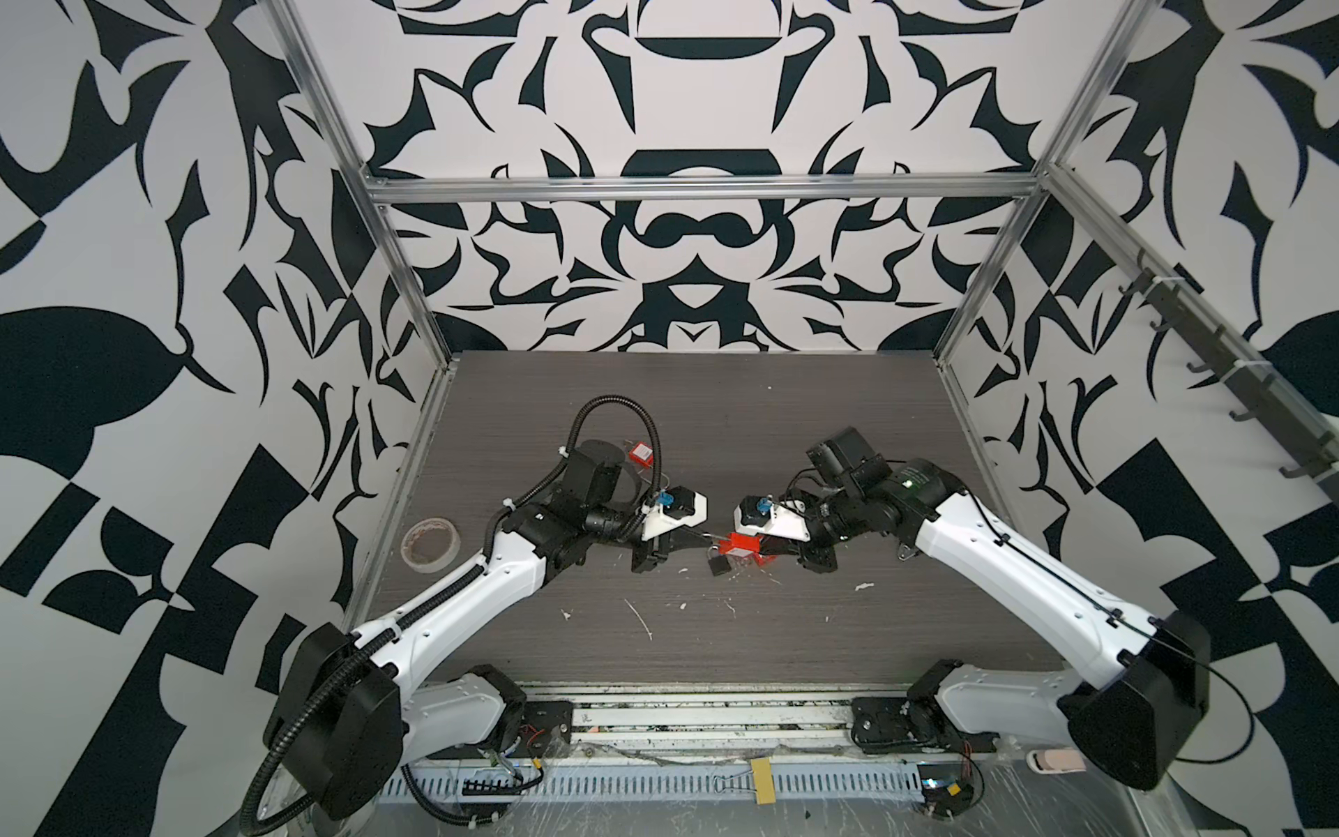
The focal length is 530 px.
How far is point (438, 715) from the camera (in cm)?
53.3
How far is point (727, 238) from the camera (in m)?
1.053
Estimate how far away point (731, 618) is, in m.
0.863
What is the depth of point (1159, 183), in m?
0.740
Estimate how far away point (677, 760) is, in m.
0.737
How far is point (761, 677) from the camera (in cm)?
80.2
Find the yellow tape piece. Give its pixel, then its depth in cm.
(766, 794), 69.6 cm
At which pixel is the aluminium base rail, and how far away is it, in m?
(556, 749), 0.732 m
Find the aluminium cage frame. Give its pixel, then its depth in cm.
(1038, 182), 93.9 cm
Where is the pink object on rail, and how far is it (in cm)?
(1052, 761), 70.2 cm
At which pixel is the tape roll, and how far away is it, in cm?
(455, 540), 92.7 cm
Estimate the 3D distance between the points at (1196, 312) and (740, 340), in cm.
77.3
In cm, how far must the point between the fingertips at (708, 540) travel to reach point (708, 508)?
10.8
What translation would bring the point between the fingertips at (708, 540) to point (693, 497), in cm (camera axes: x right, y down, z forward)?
-2.5, -7.5, -9.6
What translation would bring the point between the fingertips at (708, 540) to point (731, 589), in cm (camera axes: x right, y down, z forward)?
5.0, 12.3, 16.3
